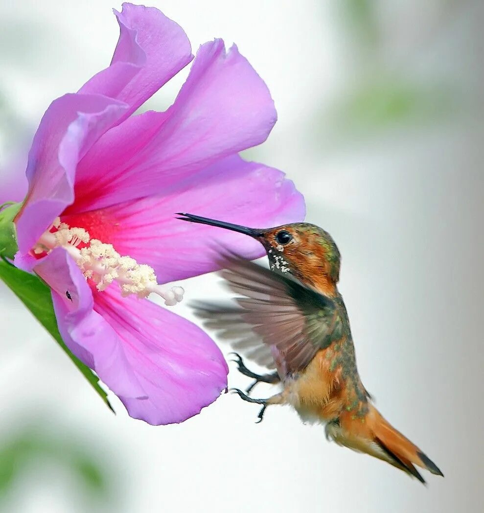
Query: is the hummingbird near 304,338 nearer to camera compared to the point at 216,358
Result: no
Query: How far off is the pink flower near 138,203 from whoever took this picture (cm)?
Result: ~20.5 centimeters
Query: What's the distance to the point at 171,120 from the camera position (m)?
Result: ~0.196 meters
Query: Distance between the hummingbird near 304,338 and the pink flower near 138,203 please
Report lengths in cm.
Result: ~5.0 centimeters
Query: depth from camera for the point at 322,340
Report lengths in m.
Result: ~0.235 meters
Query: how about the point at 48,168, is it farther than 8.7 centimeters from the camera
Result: yes
